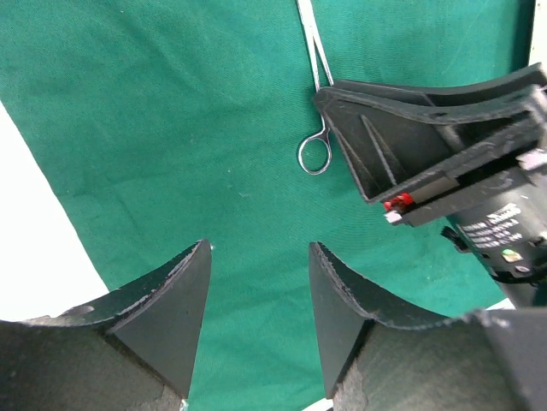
Along the camera's viewing axis, pixel (137, 276) is 0.235 meters out.
Along the camera's viewing axis, pixel (251, 104) is 0.223 meters out.
Along the camera's viewing axis, pixel (102, 205) is 0.209 meters out.
Along the camera's viewing axis, pixel (478, 262) is 0.398 meters out.
Along the camera's viewing axis, pixel (524, 238) is 0.172 meters out.
Along the camera's viewing axis, pixel (284, 141) is 0.243 meters out.
In the real scene, pixel (478, 262) and pixel (524, 238) are separated by 0.259 meters, point to point.
